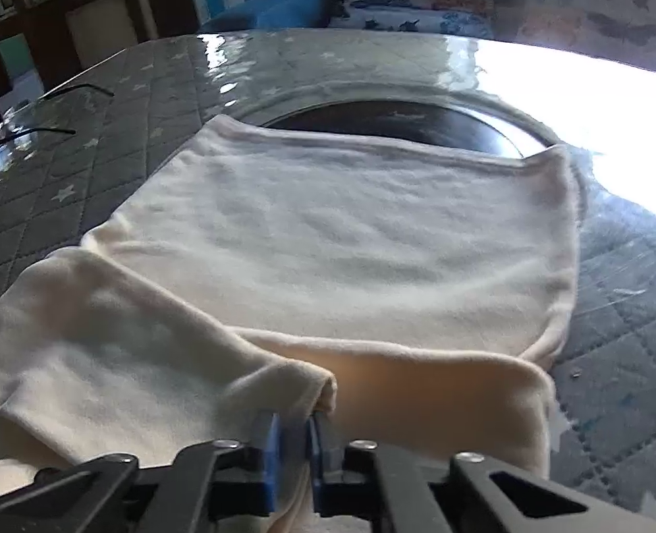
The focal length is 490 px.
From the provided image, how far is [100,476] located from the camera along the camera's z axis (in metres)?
0.07

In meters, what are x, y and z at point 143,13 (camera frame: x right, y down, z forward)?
(-1.029, -1.492, 2.431)

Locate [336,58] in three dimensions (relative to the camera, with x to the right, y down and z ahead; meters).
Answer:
(0.013, -0.242, 0.533)

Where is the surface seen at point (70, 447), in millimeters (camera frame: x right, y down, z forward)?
(-94, 65, 153)

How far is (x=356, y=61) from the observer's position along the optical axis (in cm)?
52.0

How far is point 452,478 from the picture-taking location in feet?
0.27

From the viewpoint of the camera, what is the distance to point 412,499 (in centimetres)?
7.2

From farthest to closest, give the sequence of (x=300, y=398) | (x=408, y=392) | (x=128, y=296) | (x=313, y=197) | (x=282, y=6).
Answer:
(x=282, y=6) → (x=313, y=197) → (x=128, y=296) → (x=408, y=392) → (x=300, y=398)

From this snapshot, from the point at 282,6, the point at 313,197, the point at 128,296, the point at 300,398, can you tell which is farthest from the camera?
the point at 282,6

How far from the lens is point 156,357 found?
0.657 feet

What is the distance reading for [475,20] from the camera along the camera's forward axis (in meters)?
1.55

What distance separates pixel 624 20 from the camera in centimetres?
130.9

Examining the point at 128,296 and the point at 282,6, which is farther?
the point at 282,6

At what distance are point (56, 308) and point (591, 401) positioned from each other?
25.5 centimetres

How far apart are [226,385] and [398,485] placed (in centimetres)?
10.7

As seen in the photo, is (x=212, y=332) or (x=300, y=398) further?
(x=212, y=332)

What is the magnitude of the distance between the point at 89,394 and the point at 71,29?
3.33 meters

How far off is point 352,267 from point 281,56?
40.9cm

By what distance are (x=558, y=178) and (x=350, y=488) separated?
10.45 inches

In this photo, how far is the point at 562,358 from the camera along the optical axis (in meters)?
0.20

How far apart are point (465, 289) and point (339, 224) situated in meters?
0.09

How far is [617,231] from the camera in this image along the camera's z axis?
0.851ft

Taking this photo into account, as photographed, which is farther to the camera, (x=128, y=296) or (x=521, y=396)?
(x=128, y=296)
